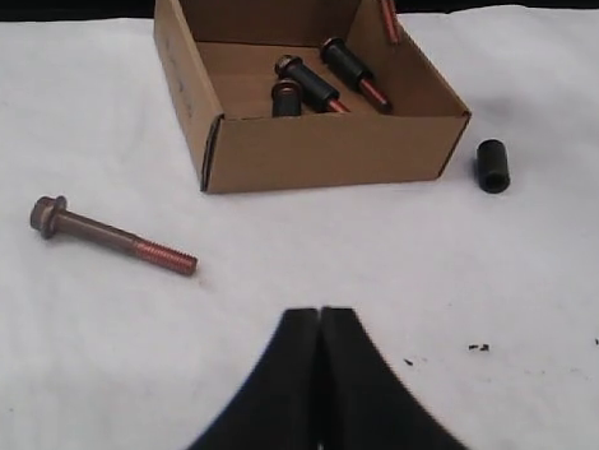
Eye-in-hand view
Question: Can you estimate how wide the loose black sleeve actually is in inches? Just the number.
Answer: 0.8

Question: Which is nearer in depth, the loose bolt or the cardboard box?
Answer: loose bolt

